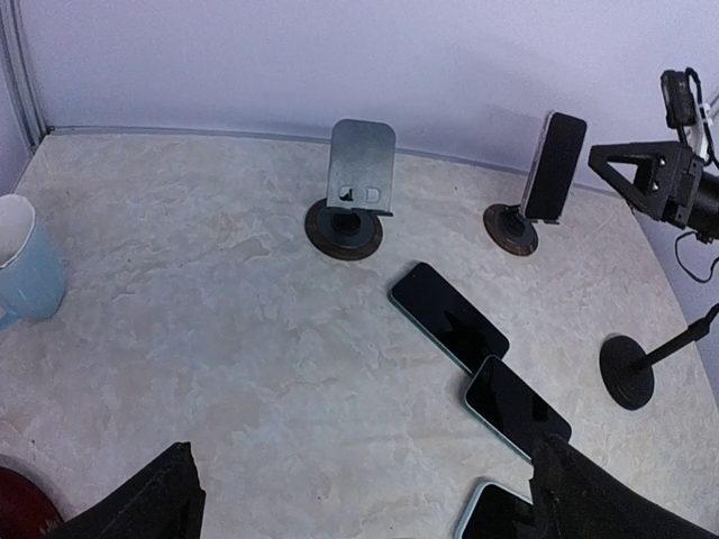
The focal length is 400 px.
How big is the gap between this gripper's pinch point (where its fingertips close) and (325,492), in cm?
25.5

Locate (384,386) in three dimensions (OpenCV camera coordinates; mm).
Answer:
(23, 114, 377)

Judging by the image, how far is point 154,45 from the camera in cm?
40.5

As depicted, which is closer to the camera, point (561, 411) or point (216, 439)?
point (216, 439)

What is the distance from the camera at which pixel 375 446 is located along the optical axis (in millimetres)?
340

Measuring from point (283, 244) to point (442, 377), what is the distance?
22.5 cm

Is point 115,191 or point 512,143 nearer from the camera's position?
point 115,191

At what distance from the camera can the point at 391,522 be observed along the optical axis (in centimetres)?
30.3

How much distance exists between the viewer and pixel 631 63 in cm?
48.6

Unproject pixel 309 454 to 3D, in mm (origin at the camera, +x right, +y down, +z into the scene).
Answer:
(-45, 161, 322)

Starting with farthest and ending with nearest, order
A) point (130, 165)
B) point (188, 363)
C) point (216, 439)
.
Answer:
point (130, 165), point (188, 363), point (216, 439)

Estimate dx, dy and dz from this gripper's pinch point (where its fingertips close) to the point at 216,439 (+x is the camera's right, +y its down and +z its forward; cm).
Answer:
(-12.6, 9.5, 21.2)

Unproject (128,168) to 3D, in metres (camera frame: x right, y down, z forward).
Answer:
(-0.296, -0.129, 0.437)

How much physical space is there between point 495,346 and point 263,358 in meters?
0.254

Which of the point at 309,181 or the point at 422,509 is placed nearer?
the point at 422,509

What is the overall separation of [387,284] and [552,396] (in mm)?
240

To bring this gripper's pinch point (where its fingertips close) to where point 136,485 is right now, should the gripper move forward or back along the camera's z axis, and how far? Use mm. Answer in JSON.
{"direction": "back", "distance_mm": 26}

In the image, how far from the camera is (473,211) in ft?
1.827

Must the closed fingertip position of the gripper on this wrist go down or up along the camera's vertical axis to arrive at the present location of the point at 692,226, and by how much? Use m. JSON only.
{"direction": "up", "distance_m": 0.089}

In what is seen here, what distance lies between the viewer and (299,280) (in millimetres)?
418

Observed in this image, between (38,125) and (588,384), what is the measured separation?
2.819 feet

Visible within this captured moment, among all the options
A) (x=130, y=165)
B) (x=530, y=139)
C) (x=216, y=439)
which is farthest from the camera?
(x=530, y=139)

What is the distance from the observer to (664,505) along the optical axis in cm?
36.2

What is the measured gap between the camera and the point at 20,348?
0.932ft

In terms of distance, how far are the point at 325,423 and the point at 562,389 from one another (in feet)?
0.956

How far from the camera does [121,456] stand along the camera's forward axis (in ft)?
0.889

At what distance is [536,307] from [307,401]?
1.057 ft
